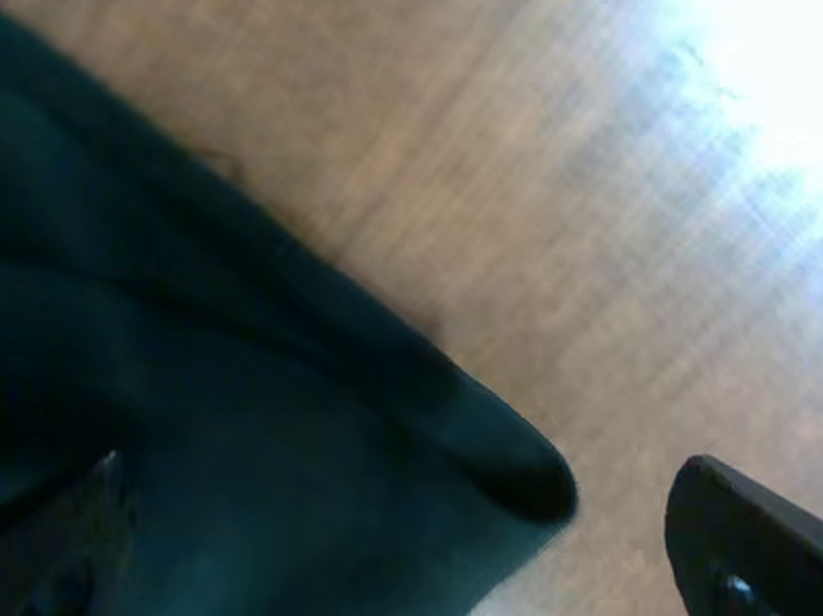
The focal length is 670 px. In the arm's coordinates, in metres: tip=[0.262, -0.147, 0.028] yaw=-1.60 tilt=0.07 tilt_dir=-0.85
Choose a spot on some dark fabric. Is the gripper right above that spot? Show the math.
Dark fabric: at (29, 302)
Going straight down, the gripper lands at: (390, 351)
Error right in the image ≈ -0.064 m
Error up in the image ≈ 0.013 m
Image right, in the arm's axes = (cos(yaw), sin(yaw)) = (cos(-1.60), sin(-1.60)) = (-0.029, -1.000)
Image up, in the arm's axes = (-sin(yaw), cos(yaw)) = (1.000, -0.029)
Move = error right × image right + error up × image up = -0.064 × (-0.029, -1.000) + 0.013 × (1.000, -0.029) = (0.015, 0.064) m
New position = tip + move = (0.262, -0.147) + (0.015, 0.064) = (0.277, -0.083) m
Distance to move = √(0.015² + 0.064²) = 0.066 m
Lined up (within 0.02 m)? 0.066 ≥ 0.02, so no
